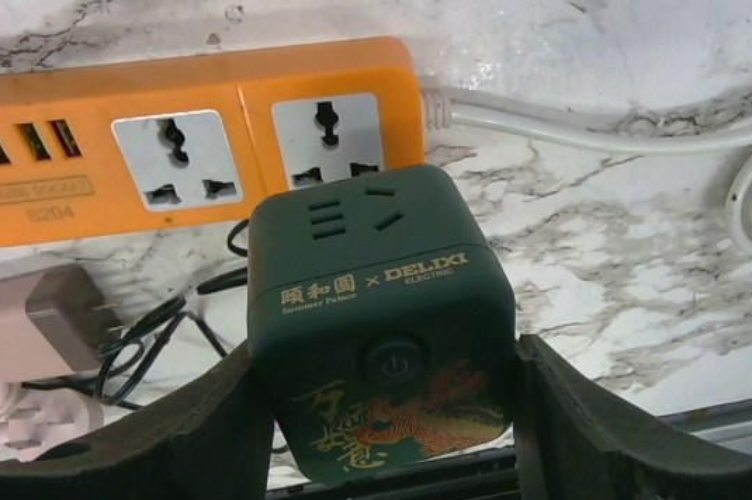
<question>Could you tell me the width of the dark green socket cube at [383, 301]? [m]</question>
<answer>~0.054 meters</answer>
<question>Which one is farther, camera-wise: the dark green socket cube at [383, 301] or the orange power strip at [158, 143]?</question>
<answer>the orange power strip</answer>
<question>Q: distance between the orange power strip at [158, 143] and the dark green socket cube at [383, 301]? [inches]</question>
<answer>~4.4 inches</answer>
